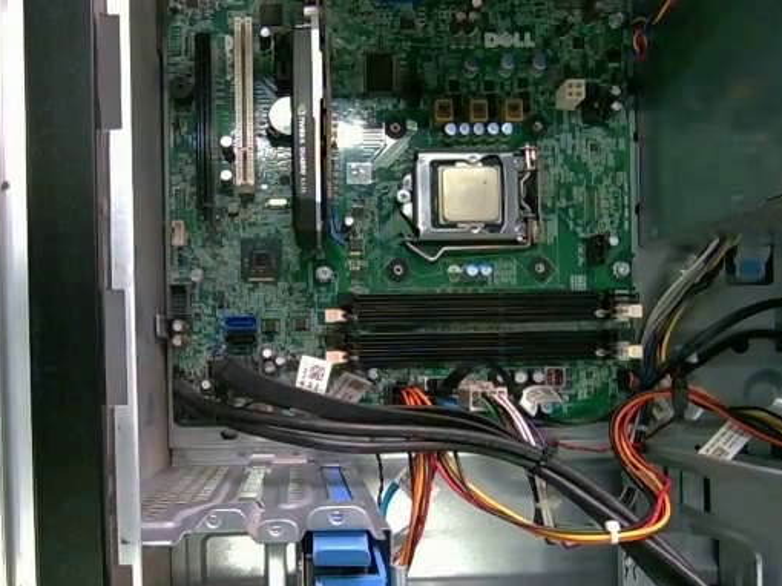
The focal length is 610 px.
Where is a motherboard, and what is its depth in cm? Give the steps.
Position in the image: (399, 198)
Edge pixels: (169, 210), (632, 210)
Size in the image = 632 − 169 = 463 px
Physical size ≈ 24.4 cm
Distance from the camera = focal length × physical size / size in the image = 610 × 24.4 / 463 = 32.1 cm
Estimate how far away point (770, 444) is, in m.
0.297
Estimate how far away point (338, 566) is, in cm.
17.9
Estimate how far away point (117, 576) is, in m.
0.166
